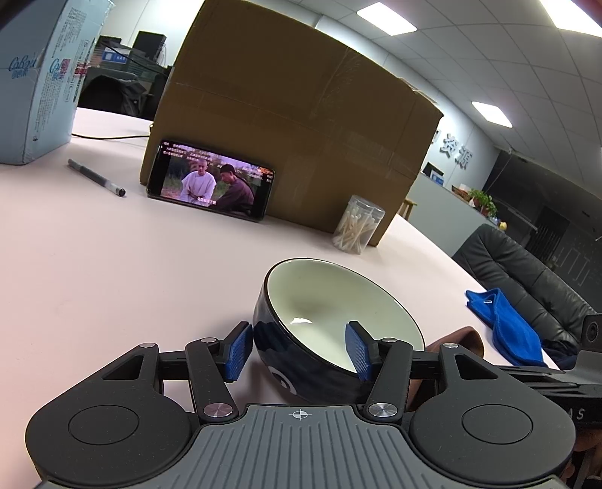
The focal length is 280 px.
At which pixel can you see a pen, and how far away, in millimetres? Answer "absent" if you can't see it.

<96, 177>, 286mm

Range to pixel <197, 470>? Reply in plain English.

The camera is 42mm from pixel <197, 470>.

What depth would a depth sensor at the camera report for the pink table at <113, 263>? Reply in plain English. Answer "absent" if you can't see it.

The depth is 190mm.

Which object, the dark blue bowl or pixel <365, 27>, has more distance to the camera? Reply in plain English. Answer "absent" if you can't see it.

Looks like pixel <365, 27>.

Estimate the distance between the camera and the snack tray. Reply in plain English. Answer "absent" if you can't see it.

absent

Point to the phone, then give the depth in millimetres. Answer "absent" if you can't see it.

<211, 181>, 343mm

Please give distance of pixel <299, 482> from pixel <262, 369>. Reply in plain English.

It comes to 137mm.

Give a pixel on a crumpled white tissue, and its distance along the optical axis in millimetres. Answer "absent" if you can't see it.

absent

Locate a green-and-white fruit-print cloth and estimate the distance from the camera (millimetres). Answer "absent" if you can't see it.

absent

